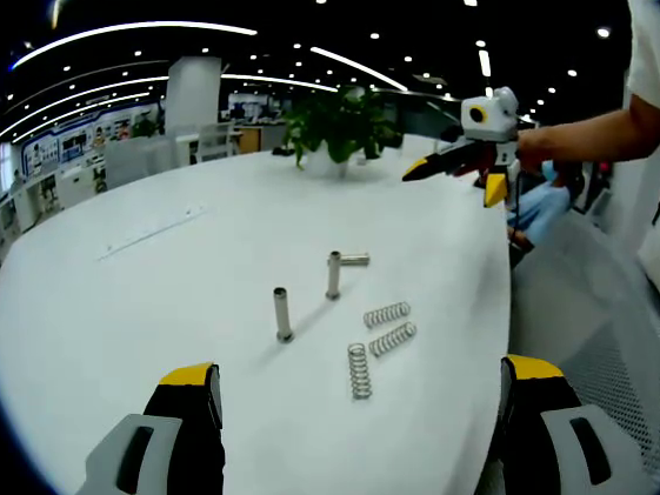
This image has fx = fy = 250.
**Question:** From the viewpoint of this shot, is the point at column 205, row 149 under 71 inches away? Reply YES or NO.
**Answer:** NO

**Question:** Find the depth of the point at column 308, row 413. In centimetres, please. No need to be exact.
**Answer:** 17 centimetres

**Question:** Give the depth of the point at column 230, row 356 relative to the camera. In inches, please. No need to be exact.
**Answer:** 8 inches

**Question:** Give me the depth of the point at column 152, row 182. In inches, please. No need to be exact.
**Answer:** 29 inches

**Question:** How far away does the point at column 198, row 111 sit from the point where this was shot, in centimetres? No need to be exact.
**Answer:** 440 centimetres

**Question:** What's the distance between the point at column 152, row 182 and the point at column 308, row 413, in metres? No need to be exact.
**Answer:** 0.94 metres

